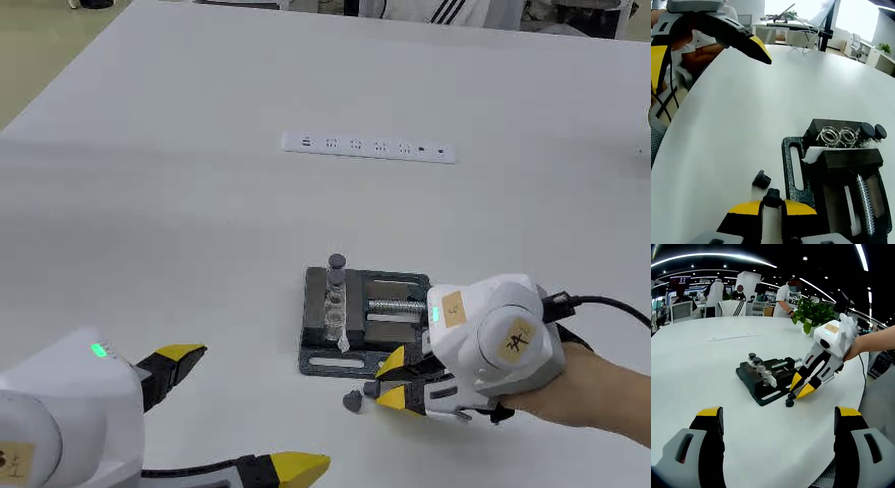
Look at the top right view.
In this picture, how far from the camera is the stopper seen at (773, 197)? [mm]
Its depth is about 109 mm.

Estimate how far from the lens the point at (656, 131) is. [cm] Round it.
About 16 cm from the camera.

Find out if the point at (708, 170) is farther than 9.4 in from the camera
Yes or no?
no

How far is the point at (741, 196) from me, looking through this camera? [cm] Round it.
I'd say 11 cm.

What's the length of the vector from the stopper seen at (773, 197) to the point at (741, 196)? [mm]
It's about 32 mm.

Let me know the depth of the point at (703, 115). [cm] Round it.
Around 19 cm.

